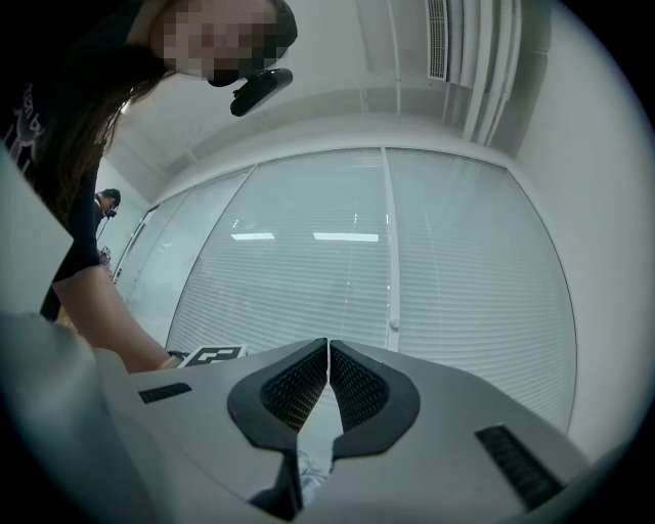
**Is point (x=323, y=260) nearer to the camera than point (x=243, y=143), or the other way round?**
point (x=323, y=260)

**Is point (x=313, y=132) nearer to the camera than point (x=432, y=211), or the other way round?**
point (x=432, y=211)

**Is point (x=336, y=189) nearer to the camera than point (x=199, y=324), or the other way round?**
point (x=199, y=324)

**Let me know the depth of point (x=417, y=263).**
534 millimeters

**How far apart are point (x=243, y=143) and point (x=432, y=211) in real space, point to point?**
2243 millimeters

